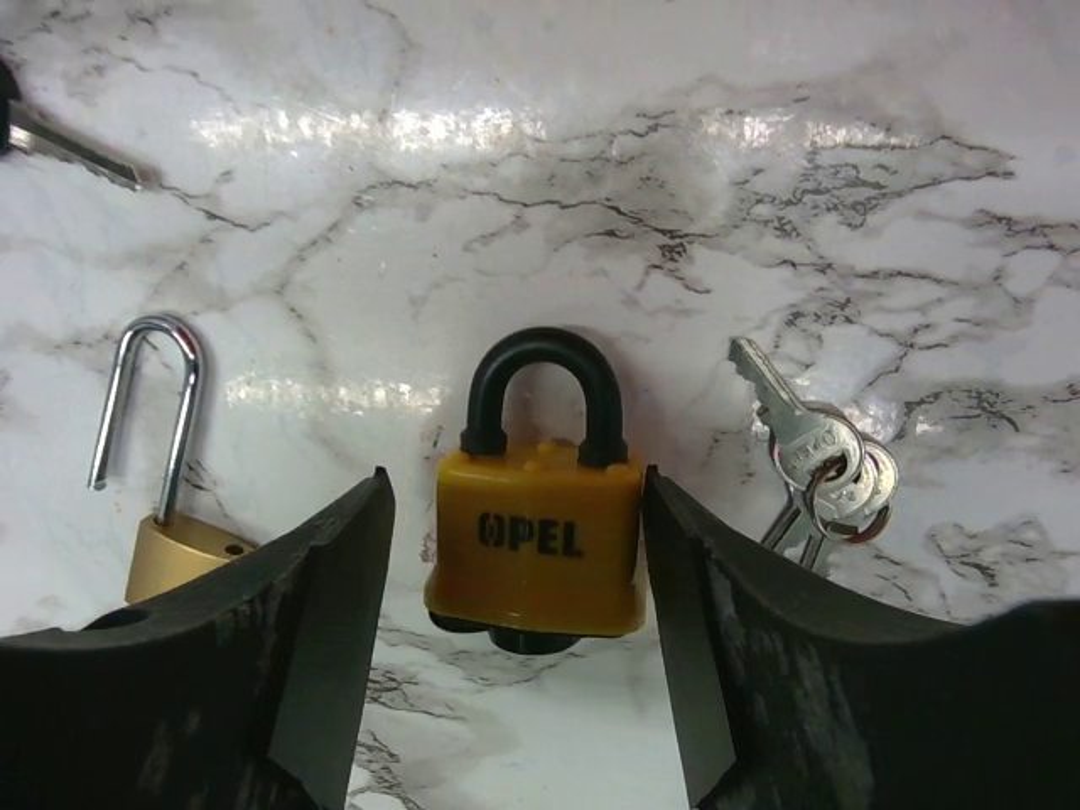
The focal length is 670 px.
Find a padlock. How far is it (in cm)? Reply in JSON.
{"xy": [537, 569], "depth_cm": 14.1}
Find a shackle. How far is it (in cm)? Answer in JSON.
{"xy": [542, 345], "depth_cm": 14.3}
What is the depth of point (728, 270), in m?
0.142
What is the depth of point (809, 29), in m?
0.127
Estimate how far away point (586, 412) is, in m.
0.146
